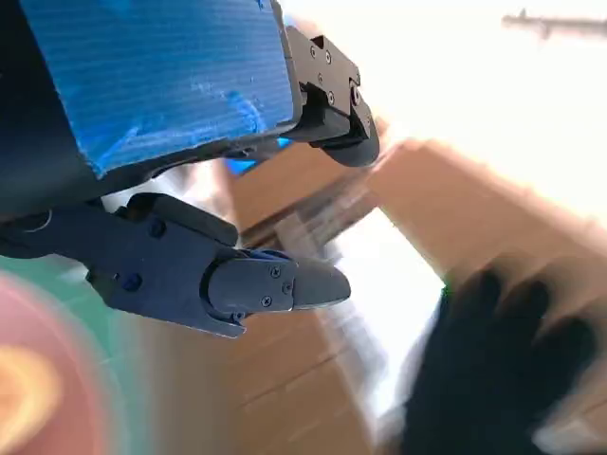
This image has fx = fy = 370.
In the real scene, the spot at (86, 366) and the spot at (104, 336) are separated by 263 mm, point to point.
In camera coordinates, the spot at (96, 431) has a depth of 270 mm.
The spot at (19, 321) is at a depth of 268 mm.
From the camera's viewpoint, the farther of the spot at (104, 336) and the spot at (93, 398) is the spot at (104, 336).
